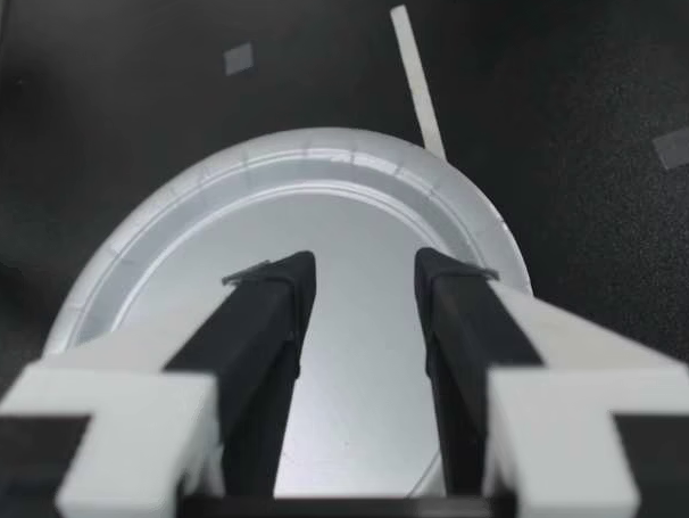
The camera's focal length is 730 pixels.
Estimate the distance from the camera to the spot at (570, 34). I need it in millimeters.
~380 millimeters
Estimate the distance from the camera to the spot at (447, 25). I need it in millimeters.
~414 millimeters
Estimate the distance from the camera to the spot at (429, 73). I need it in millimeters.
~402 millimeters
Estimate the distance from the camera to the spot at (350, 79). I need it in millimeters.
~420 millimeters
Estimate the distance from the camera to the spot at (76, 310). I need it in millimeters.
~388 millimeters
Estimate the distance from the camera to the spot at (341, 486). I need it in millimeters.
~302 millimeters
